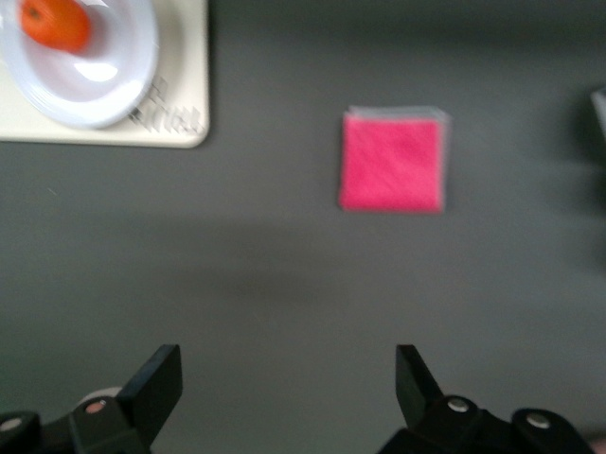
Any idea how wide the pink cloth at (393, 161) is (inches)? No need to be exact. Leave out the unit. 5
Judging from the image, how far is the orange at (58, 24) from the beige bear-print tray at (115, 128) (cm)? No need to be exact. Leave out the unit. 13
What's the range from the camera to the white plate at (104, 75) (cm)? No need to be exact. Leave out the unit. 49
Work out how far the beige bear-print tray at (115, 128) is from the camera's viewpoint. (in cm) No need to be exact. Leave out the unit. 50
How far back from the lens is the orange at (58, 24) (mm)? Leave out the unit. 432
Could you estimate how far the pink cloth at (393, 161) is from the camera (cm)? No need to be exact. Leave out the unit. 44
